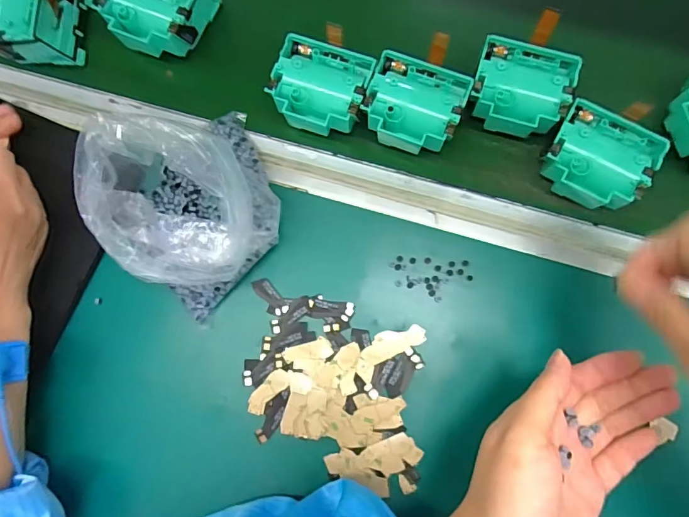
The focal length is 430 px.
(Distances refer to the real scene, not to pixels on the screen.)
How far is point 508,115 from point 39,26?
39.5 centimetres

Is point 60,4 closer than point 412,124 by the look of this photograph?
No

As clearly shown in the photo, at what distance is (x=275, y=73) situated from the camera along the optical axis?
342 mm

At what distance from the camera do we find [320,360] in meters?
0.325

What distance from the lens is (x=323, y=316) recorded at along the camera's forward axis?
0.338 meters

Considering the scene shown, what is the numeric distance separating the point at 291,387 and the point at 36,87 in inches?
13.81

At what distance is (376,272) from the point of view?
1.126ft

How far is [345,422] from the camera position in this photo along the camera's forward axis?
1.040 feet

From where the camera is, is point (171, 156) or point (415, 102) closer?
point (171, 156)

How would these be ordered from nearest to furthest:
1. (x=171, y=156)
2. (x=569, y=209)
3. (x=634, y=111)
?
1. (x=171, y=156)
2. (x=634, y=111)
3. (x=569, y=209)

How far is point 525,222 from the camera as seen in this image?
349 mm

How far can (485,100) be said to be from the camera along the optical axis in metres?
0.335

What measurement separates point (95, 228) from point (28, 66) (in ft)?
0.722

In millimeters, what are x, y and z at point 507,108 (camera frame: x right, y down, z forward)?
(125, -115, 334)

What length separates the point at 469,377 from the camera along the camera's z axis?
32.7 centimetres

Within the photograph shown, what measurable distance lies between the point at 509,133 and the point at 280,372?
25.9 cm

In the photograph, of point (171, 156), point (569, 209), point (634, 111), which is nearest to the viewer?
point (171, 156)

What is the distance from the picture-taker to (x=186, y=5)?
0.357m

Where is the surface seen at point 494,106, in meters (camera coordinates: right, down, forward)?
(0.116, -0.117, 0.335)

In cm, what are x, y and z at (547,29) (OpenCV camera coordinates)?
(15.5, -17.4, 33.2)

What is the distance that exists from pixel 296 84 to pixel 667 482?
40.8 centimetres

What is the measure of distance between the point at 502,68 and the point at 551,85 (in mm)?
39
